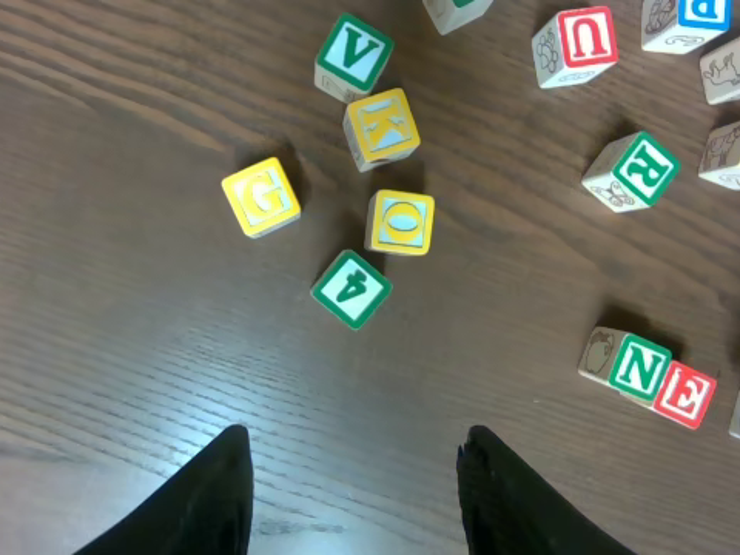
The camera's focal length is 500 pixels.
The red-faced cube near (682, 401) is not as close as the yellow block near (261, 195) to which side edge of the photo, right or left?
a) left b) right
a
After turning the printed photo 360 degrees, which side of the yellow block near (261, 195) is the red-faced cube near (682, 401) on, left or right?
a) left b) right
b
